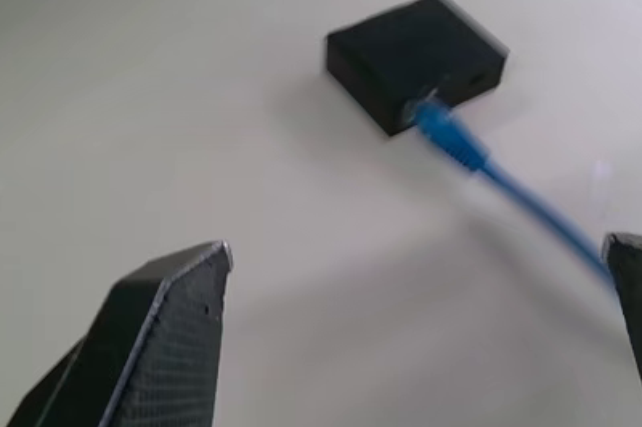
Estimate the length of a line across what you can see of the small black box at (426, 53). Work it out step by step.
Actual size ≈ 5.7 cm
Edge pixels: (347, 91), (480, 29)
Apparent size = √((480 − 347)² + (91 − 29)²) = 147 px
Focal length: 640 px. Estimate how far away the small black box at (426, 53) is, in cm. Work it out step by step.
Depth = focal length × actual size ÷ apparent size = 640 × 5.7 ÷ 147 = 24.8 cm
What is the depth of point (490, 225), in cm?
20.7
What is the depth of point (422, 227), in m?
0.21
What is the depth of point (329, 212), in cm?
20.8
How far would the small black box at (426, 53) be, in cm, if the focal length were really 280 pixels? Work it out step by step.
Depth = focal length × actual size ÷ apparent size = 280 × 5.7 ÷ 147 = 10.9 cm
